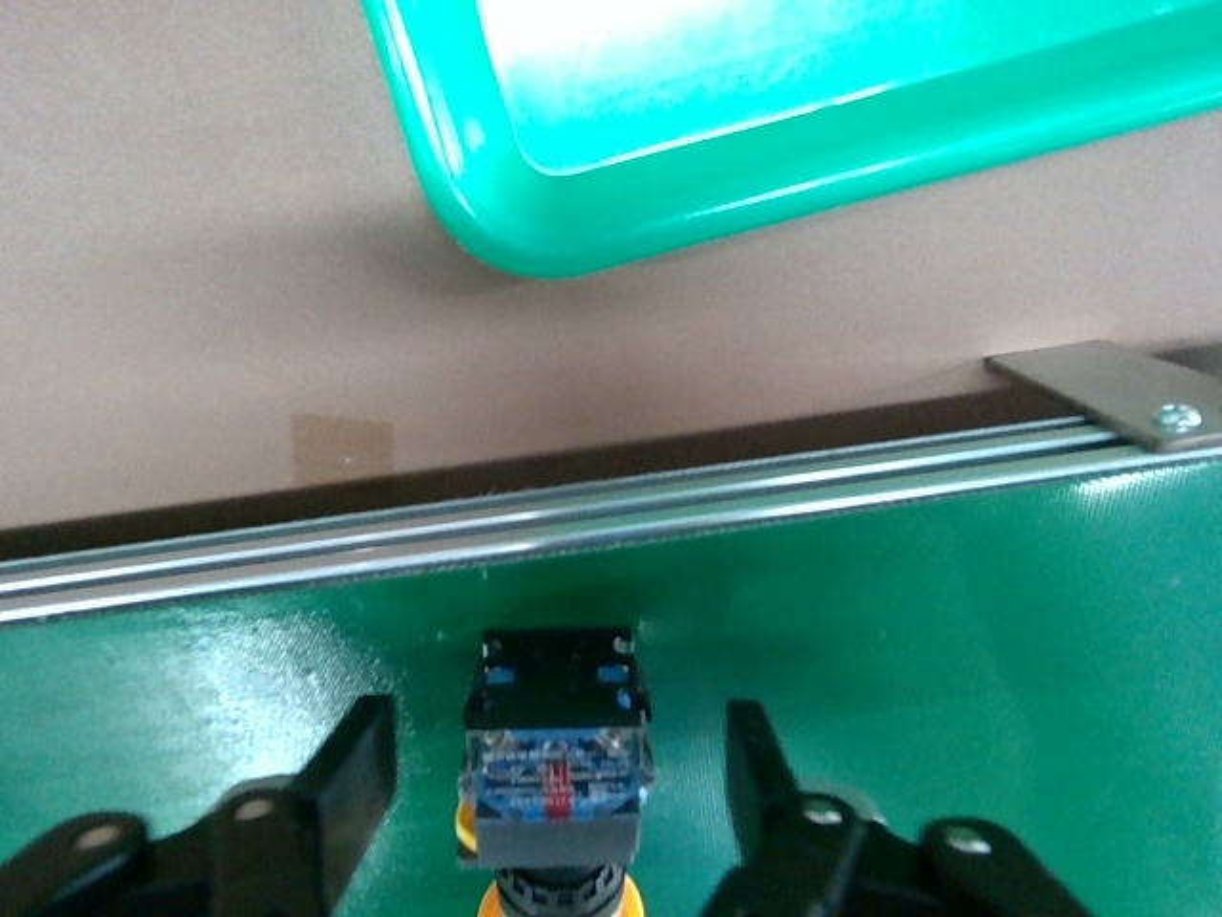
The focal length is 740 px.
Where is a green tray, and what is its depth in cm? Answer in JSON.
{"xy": [592, 134], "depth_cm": 18.3}
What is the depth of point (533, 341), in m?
0.206
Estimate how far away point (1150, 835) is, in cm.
18.6
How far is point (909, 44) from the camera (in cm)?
17.6
